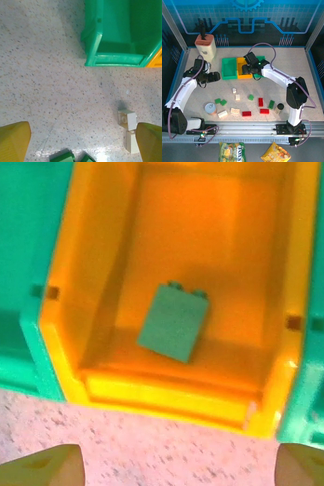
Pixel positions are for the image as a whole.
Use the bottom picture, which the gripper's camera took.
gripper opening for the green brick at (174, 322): 3.2 centimetres
